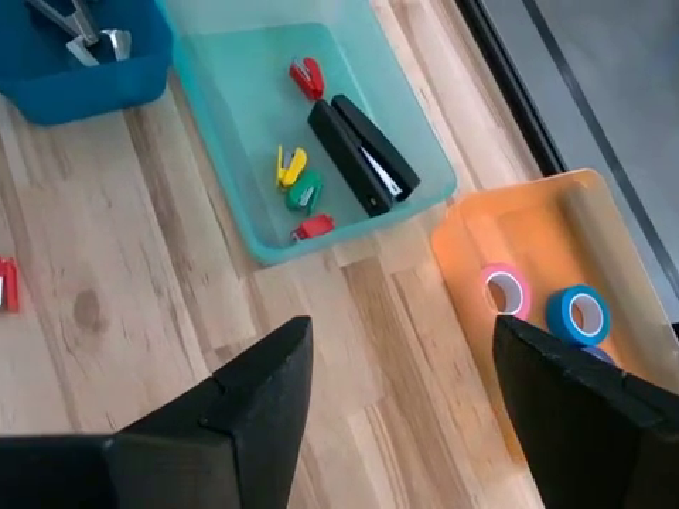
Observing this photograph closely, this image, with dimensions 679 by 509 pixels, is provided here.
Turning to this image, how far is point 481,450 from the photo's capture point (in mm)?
403

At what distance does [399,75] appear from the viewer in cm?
41.0

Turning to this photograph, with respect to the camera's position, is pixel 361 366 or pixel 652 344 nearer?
pixel 361 366

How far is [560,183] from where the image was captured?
45.9 centimetres

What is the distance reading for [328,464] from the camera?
364 millimetres

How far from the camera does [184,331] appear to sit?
36.3 centimetres

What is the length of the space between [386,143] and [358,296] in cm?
14.7

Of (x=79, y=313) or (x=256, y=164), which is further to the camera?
(x=256, y=164)

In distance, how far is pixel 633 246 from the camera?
0.448 meters

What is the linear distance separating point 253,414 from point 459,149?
476mm

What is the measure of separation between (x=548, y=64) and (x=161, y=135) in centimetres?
196.2

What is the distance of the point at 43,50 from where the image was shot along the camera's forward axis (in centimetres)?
39.5

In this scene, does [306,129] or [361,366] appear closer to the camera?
[361,366]

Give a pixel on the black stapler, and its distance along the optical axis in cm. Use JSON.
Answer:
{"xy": [361, 149], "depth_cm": 42.7}

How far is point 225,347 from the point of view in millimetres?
368

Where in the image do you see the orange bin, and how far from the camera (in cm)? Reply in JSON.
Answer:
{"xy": [570, 225], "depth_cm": 49.9}

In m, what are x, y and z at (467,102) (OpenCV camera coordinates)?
(0.148, -0.176, 0.522)

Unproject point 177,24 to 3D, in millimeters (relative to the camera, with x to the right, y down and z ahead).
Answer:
(-151, -216, 436)

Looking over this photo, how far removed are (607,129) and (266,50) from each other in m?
1.912
